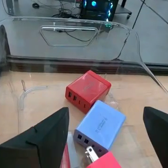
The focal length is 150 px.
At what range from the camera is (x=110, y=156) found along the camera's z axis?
0.510ft

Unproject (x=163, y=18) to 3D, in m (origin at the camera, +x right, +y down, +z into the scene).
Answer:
(1.788, -1.464, 3.305)

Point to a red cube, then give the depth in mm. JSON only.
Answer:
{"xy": [88, 88], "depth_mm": 226}

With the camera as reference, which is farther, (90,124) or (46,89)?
(46,89)

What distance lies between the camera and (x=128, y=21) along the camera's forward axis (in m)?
2.784

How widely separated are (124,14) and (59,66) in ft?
10.369

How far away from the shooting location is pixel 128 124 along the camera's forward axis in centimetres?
22.7

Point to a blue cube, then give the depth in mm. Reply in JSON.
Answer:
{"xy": [100, 123], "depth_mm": 186}

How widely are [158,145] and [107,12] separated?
7.725ft

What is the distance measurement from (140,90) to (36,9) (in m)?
2.650

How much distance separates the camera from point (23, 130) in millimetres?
196

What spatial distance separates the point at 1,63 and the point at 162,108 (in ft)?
0.942

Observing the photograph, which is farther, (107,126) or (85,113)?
(85,113)

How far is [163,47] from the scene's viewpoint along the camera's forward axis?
2.289 meters

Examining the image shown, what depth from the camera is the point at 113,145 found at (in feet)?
0.646

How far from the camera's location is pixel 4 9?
2.337 metres

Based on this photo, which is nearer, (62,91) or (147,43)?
(62,91)

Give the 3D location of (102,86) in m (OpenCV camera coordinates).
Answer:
(0.029, 0.004, 0.233)

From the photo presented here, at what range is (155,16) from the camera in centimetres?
330.0
